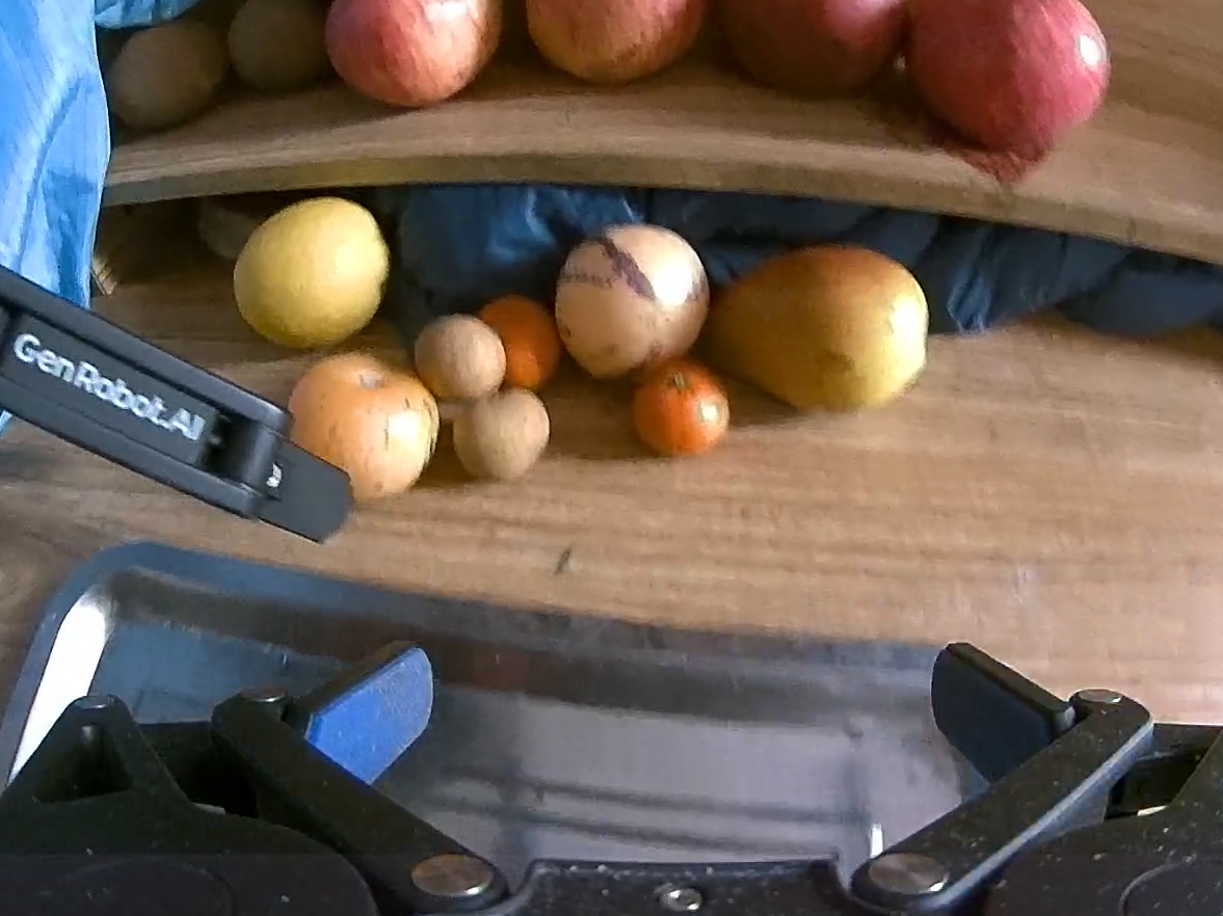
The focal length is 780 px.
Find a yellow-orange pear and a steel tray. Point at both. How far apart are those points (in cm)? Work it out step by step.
Yellow-orange pear: pixel (821, 326), depth ≈ 21.7 cm
Steel tray: pixel (112, 591), depth ≈ 19.6 cm
Gap across the image ≈ 23.7 cm
Depth gap = 21.7 − 19.6 = 2.1 cm
Distance = √(gap across the image² + depth gap²) = √(23.7² + 2.1²) = 23.8 cm
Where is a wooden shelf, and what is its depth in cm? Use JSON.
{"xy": [777, 155], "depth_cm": 22.9}
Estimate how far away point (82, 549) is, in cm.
21.6
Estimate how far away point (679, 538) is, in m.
0.223
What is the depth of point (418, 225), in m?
0.253
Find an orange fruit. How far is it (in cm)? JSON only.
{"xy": [364, 425], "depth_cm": 20.4}
